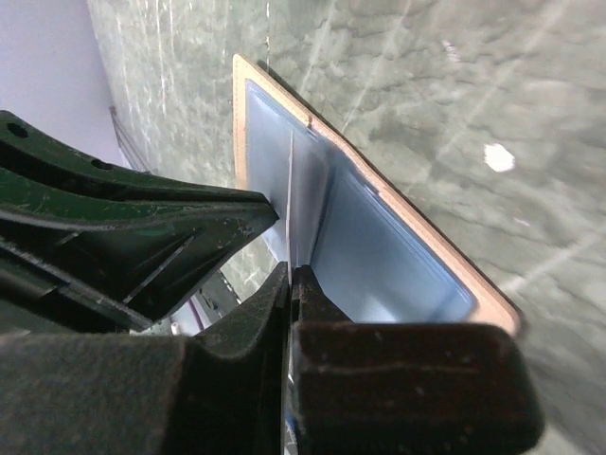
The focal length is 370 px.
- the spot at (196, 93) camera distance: 26.1 centimetres
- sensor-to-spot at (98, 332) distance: 17.0 centimetres
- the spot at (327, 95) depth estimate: 14.2 centimetres
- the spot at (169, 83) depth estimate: 30.8 centimetres
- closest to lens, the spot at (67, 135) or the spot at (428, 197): The spot at (428, 197)
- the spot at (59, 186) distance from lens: 15.3 centimetres
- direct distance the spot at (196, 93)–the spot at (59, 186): 13.4 centimetres
